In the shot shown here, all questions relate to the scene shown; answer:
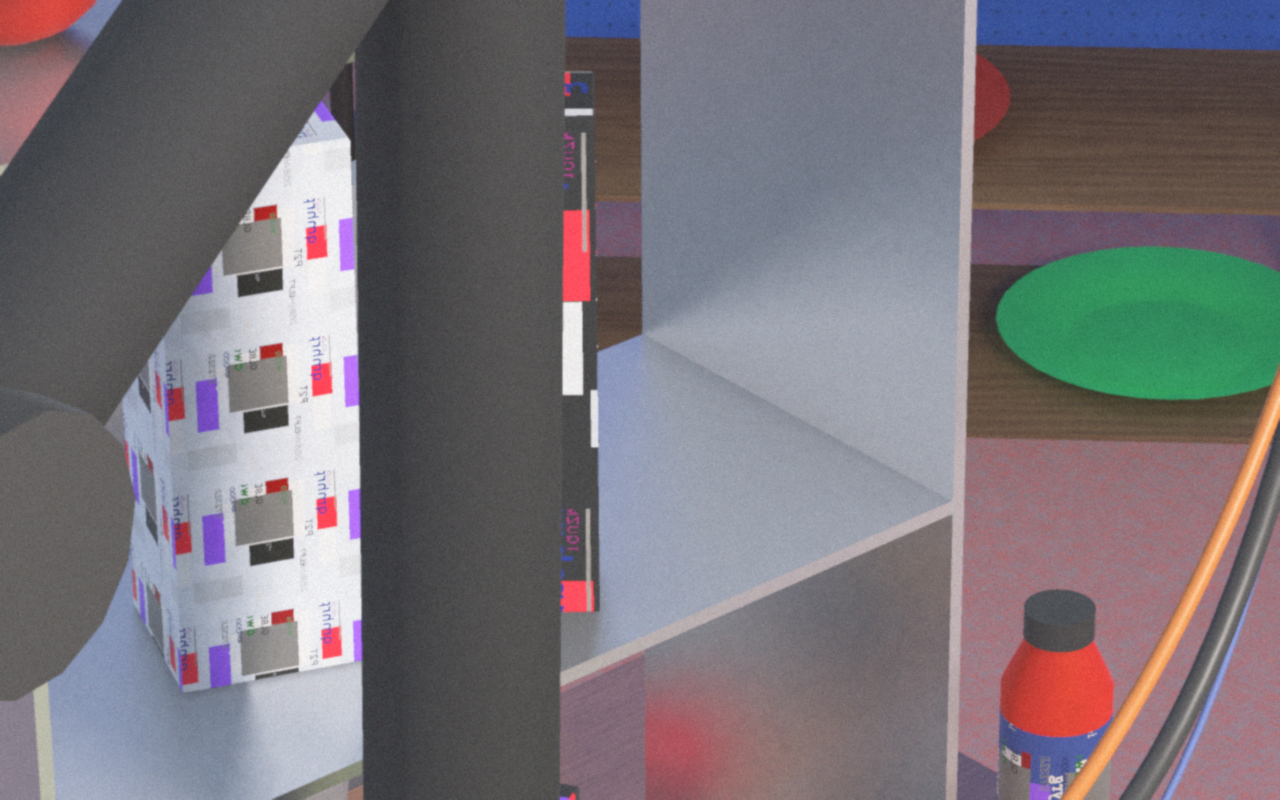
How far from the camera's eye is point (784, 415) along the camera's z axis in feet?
6.93

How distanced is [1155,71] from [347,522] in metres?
2.42

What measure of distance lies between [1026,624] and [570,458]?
38.8cm

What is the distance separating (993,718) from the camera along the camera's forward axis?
3805 mm

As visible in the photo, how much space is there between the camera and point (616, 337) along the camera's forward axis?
4.30m

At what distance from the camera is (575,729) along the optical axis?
243.1cm

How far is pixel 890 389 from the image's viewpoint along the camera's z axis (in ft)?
6.76

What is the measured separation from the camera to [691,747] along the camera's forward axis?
223.7 cm

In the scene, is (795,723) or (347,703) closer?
(347,703)

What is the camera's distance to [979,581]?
3.97m

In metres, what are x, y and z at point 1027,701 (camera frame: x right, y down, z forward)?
(0.161, 0.126, 2.286)

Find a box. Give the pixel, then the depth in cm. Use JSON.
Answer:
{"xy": [257, 441], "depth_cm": 189.6}

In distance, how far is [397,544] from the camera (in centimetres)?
175.5

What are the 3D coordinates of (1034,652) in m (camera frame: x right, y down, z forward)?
(0.164, 0.105, 2.284)

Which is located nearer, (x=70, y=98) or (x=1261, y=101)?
(x=70, y=98)

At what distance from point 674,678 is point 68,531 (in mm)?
734

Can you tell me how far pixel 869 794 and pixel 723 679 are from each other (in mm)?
88

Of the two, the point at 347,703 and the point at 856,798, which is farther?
the point at 856,798
